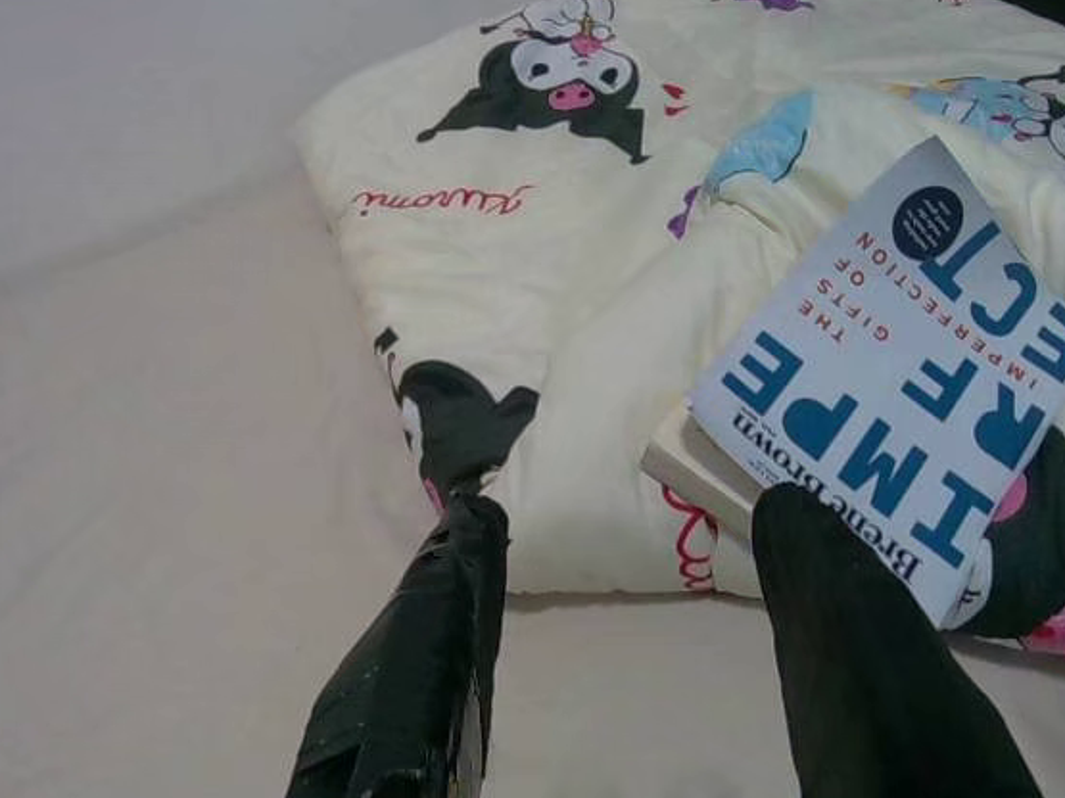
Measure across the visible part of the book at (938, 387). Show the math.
True size ≈ 13.6 cm
Edge pixels: (795, 267), (1026, 461)
Size in pixels = √((1026 - 795)² + (461 - 267)²) = 302 px
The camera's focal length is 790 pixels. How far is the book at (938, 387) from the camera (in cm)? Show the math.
Depth = focal length × true size / size in pixels = 790 × 13.6 / 302 = 35.6 cm
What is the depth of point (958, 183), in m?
0.36
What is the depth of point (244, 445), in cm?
57.9
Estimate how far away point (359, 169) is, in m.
0.69
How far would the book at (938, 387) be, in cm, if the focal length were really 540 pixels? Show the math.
Depth = focal length × true size / size in pixels = 540 × 13.6 / 302 = 24.3 cm
